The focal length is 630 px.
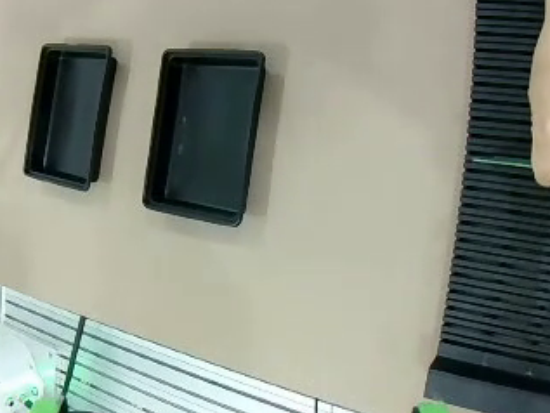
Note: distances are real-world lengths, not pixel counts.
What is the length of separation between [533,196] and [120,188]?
19.83 inches

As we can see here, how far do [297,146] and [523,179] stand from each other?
0.24 meters

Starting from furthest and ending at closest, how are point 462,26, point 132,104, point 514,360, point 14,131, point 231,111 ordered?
point 14,131 → point 132,104 → point 231,111 → point 462,26 → point 514,360

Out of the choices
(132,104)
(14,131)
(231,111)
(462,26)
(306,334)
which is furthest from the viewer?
(14,131)

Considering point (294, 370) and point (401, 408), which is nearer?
point (401, 408)

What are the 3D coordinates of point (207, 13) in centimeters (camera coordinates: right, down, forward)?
(-7.8, -23.2, 71.7)

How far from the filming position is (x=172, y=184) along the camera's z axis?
73.8 centimetres

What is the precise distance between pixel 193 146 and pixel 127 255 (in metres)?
0.17

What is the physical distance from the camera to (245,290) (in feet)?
2.27

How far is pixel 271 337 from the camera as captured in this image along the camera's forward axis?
67.5 centimetres

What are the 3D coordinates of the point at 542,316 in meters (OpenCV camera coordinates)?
(0.240, 0.095, 0.515)

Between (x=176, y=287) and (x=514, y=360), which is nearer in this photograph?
(x=514, y=360)

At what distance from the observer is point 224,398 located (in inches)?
34.28

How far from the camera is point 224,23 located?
0.70 metres

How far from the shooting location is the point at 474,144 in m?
0.55

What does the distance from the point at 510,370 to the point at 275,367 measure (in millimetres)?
262

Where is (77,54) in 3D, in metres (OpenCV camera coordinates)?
(-0.267, -0.210, 0.802)

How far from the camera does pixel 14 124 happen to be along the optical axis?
89.3cm

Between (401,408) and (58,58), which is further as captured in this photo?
(58,58)

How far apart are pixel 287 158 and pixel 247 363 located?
234 mm

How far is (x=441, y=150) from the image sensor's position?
0.58 m

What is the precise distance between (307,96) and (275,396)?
0.42m

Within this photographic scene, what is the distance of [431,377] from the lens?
0.54m
